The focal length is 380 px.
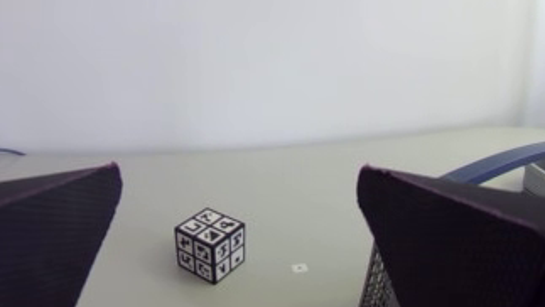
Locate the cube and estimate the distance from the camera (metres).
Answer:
[208, 247], 0.418 metres

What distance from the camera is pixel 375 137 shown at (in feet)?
2.913

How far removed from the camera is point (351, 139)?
2.865 ft

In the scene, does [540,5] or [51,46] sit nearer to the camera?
[51,46]

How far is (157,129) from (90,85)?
0.542 feet

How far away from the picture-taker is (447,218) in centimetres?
7.3

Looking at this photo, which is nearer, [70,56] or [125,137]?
[70,56]

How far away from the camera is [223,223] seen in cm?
45.6

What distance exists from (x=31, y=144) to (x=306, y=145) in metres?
0.600

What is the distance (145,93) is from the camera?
28.49 inches

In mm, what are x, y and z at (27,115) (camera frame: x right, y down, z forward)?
(-510, -60, 683)

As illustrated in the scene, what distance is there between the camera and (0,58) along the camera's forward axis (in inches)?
24.42

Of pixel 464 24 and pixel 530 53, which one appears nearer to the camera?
pixel 464 24

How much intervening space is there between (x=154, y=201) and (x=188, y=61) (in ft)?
0.938

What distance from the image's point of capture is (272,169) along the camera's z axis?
722mm

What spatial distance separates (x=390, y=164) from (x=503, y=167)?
0.505 meters

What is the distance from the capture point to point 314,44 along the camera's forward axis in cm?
76.2

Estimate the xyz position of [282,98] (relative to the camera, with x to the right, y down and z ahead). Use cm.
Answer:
(2.1, -11.4, 79.4)
